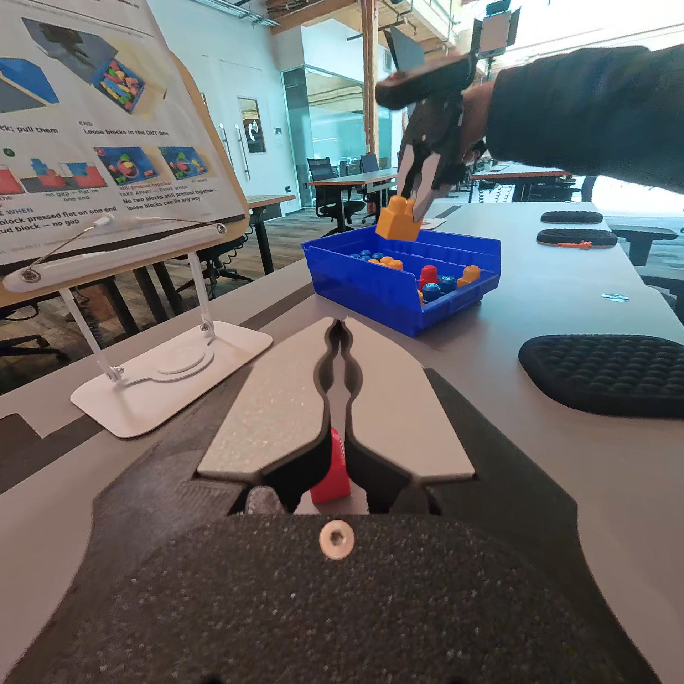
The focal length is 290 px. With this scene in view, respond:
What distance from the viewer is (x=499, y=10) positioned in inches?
88.21

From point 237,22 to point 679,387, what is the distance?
678.6cm

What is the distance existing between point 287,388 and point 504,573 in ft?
0.205

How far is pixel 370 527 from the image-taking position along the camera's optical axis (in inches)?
1.99

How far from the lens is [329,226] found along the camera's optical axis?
493.0cm

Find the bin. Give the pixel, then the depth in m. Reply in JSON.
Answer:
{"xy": [369, 296], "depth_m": 0.457}

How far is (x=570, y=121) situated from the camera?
31.8 centimetres

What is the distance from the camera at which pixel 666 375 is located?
0.292 meters

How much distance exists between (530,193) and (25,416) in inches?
135.37

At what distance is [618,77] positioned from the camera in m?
0.285

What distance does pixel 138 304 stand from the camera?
8.422ft

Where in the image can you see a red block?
[331,477]

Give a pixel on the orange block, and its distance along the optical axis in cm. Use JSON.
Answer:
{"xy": [397, 223], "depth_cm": 43.7}

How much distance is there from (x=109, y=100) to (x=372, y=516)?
45.0 centimetres

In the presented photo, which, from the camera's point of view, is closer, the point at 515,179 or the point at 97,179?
the point at 97,179

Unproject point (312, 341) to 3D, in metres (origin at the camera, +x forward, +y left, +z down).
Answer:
(0.107, 0.011, 0.000)

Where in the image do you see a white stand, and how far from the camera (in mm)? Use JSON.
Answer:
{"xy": [166, 377], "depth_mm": 372}

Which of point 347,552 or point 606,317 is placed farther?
point 606,317

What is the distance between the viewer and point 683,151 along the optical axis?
0.929 ft

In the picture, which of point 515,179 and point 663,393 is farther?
point 515,179

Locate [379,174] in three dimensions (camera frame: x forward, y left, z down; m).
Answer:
(3.568, -0.467, -2.080)
